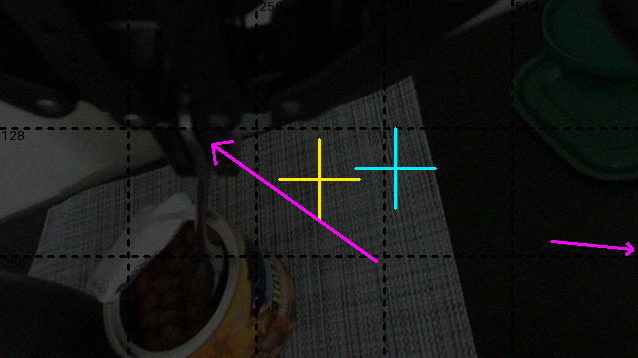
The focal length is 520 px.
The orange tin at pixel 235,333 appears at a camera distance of 22.2 cm.
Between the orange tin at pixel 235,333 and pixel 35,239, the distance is 28.3 cm.
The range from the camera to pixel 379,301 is 26.8 cm.
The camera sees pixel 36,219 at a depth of 43.5 cm.
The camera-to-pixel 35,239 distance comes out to 42.2 cm.
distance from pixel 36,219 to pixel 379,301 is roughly 32.2 cm
